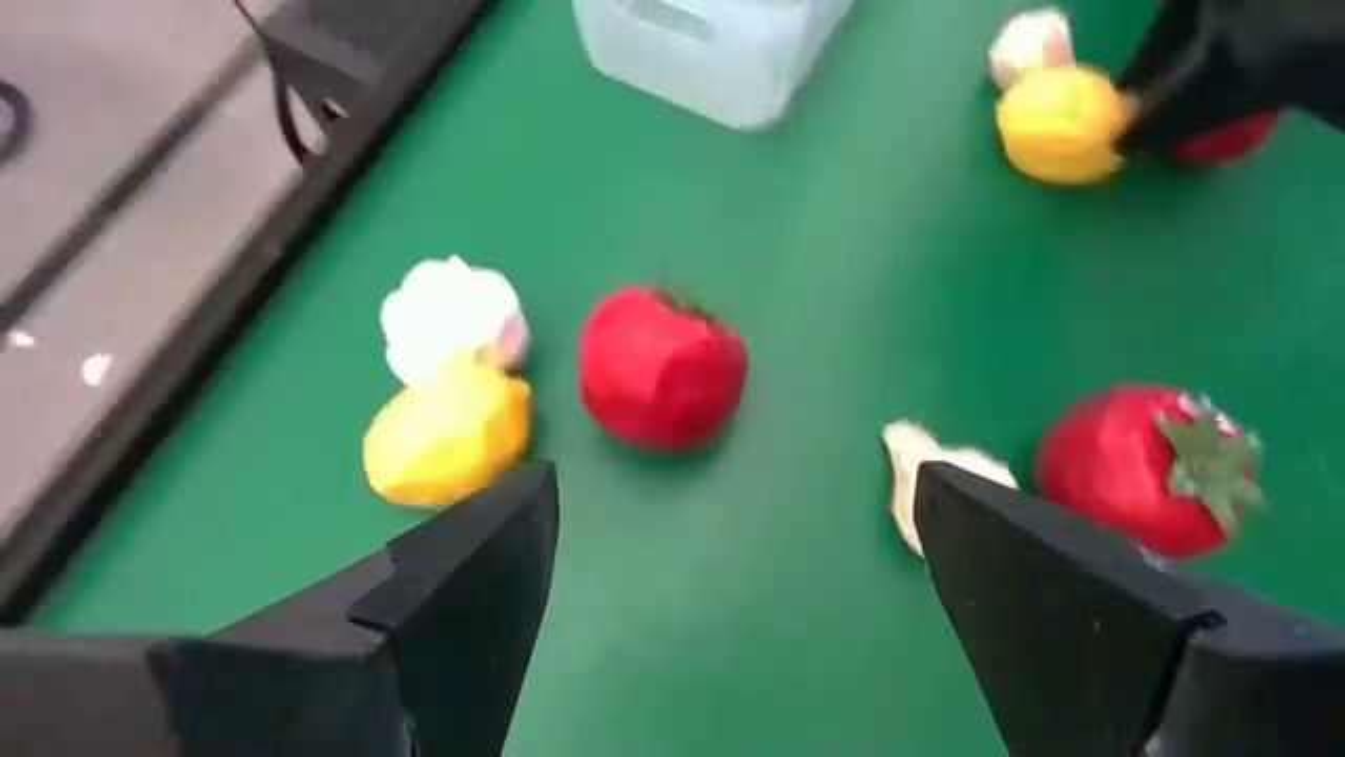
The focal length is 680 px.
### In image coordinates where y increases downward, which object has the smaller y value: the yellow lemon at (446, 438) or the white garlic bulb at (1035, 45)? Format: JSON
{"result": "the white garlic bulb"}

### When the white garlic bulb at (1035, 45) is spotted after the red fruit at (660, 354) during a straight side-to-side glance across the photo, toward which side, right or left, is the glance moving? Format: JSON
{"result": "right"}

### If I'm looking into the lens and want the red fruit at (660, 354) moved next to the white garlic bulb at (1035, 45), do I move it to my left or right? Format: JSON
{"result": "left"}

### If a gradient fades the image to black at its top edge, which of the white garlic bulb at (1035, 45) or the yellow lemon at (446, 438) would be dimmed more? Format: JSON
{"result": "the white garlic bulb"}

